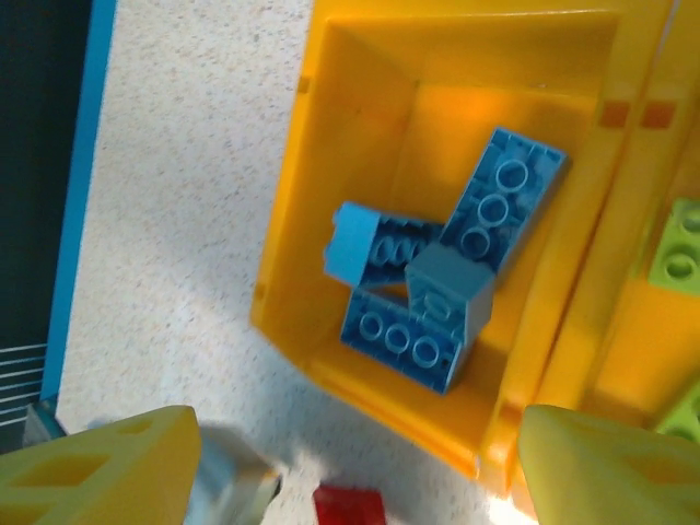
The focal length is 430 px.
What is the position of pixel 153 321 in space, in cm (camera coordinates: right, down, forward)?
(-17.9, 4.9, 38.6)

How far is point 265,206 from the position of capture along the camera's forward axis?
0.983 feet

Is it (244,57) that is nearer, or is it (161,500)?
(161,500)

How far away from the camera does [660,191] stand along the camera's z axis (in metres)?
0.11

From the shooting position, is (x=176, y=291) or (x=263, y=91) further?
(x=176, y=291)

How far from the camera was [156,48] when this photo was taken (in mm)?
376

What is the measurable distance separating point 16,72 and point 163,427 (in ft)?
1.77

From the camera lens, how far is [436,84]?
0.22m

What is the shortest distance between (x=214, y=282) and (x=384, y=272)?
188 millimetres

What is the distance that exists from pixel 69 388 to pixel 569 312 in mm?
558

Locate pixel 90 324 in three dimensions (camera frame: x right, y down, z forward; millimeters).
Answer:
(-283, 62, 460)

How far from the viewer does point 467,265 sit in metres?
0.18

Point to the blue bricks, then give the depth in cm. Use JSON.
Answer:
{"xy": [410, 328], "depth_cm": 20.8}

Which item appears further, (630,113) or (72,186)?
(72,186)

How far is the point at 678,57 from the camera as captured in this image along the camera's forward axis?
102 millimetres

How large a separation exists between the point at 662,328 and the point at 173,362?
0.35m

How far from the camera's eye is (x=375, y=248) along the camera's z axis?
0.587ft

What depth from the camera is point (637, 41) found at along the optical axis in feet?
0.35
